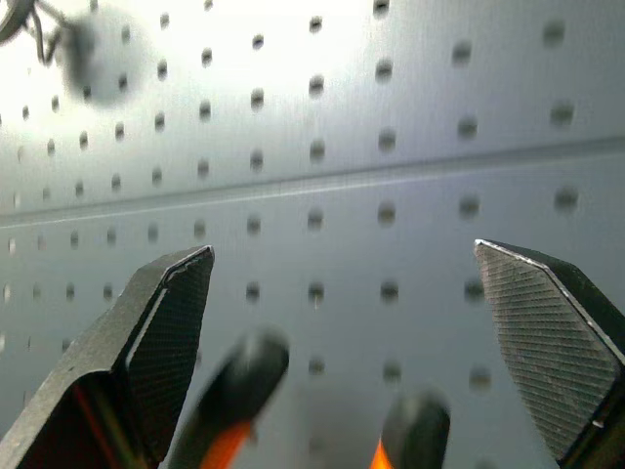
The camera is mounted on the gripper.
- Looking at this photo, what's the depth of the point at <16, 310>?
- I'd estimate 21.7 cm.
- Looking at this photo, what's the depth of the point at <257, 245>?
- I'd estimate 16.3 cm.
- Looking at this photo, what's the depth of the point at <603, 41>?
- I'd estimate 12.5 cm.
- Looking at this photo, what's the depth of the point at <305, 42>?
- I'd estimate 16.4 cm.
